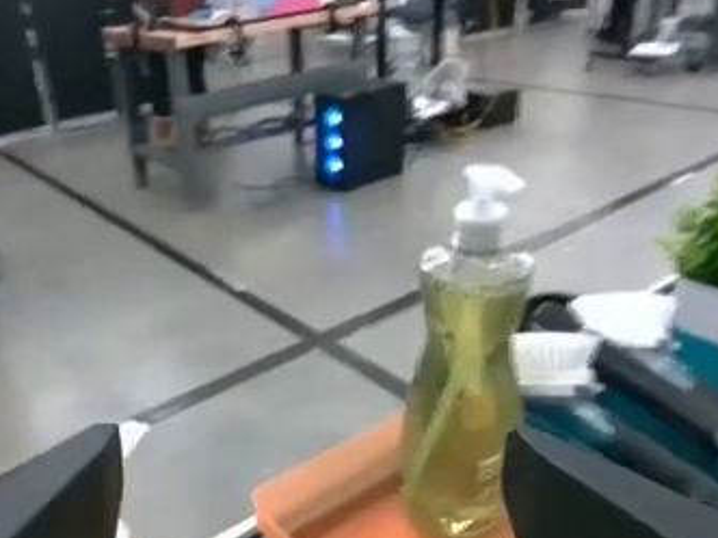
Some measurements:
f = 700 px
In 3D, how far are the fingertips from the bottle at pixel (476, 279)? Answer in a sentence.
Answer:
From the fingertips, the distance to the bottle at pixel (476, 279) comes to 30.8cm.
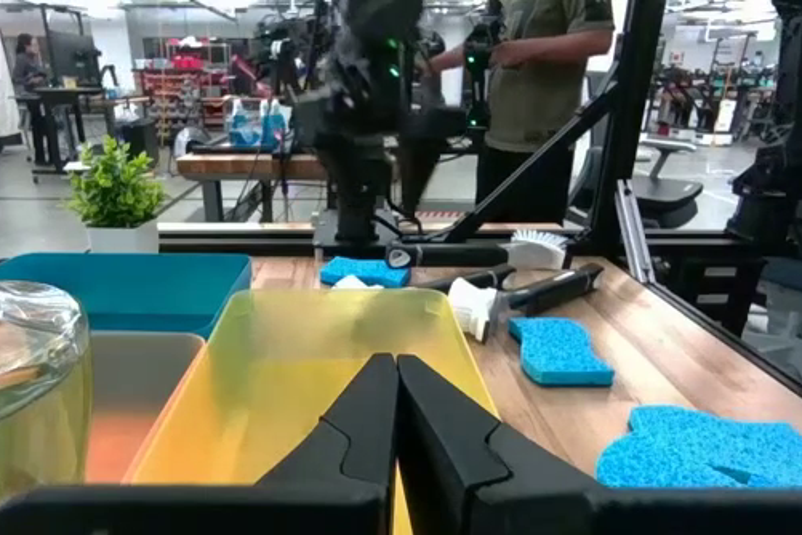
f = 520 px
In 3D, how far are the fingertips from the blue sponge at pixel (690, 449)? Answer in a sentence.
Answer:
From the fingertips, the distance to the blue sponge at pixel (690, 449) comes to 34.1cm.
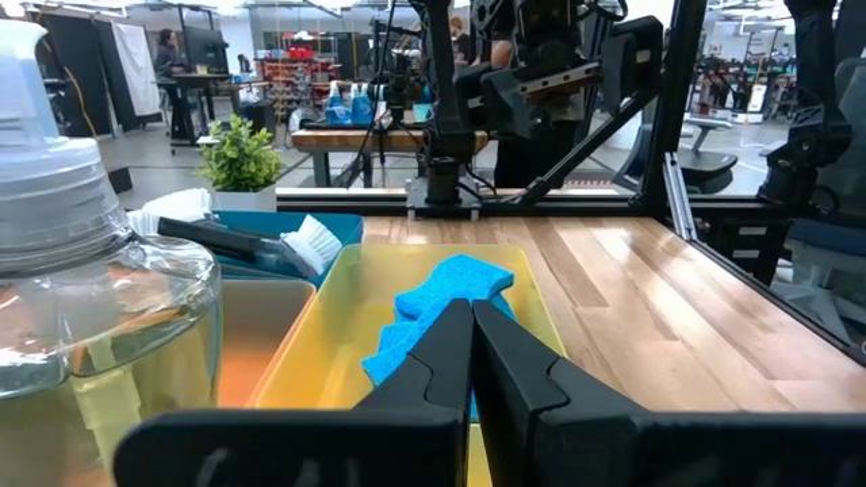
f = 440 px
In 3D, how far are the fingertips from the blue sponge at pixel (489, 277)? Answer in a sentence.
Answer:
From the fingertips, the distance to the blue sponge at pixel (489, 277) comes to 29.9cm.
